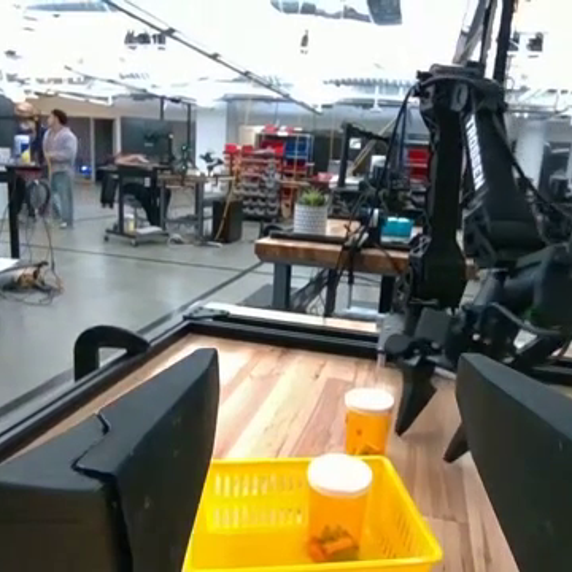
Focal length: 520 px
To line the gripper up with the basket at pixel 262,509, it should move 4 cm left and 24 cm down.
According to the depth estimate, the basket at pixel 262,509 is 40 cm from the camera.
